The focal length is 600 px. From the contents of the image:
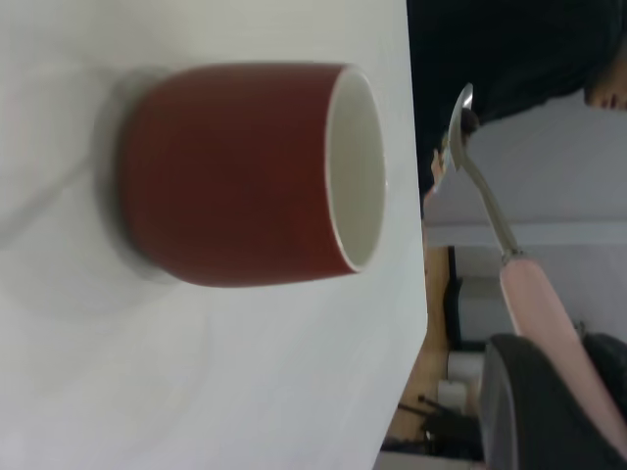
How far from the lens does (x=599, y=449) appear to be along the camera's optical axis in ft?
0.27

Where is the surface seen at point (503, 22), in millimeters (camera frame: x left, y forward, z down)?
(-325, 1077, -392)

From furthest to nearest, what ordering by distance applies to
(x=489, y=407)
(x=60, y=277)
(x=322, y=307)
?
(x=322, y=307), (x=60, y=277), (x=489, y=407)

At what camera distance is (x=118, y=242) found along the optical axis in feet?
0.79

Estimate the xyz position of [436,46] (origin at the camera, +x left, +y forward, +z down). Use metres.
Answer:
(-0.216, 1.122, -0.364)

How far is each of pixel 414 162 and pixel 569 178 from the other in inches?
47.91

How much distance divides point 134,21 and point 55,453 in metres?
0.17

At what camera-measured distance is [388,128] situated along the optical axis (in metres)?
0.65

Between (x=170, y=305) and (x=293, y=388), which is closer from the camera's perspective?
(x=170, y=305)

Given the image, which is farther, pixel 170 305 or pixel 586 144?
pixel 586 144

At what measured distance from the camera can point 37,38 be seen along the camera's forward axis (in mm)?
205

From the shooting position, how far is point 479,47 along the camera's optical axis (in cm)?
110.1

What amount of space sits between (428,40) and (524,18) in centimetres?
16.9

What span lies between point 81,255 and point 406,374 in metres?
0.55

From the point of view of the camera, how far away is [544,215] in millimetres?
1885

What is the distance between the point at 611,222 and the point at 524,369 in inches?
75.39

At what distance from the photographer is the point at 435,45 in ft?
3.68

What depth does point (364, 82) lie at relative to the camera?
24.2 cm

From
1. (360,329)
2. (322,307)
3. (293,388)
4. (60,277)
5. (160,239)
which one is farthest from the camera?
(360,329)

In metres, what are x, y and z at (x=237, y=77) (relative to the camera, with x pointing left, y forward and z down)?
(0.031, 0.228, -0.062)

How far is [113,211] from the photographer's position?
23.7cm

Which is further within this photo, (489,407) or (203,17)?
(203,17)

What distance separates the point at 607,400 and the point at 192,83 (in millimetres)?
182
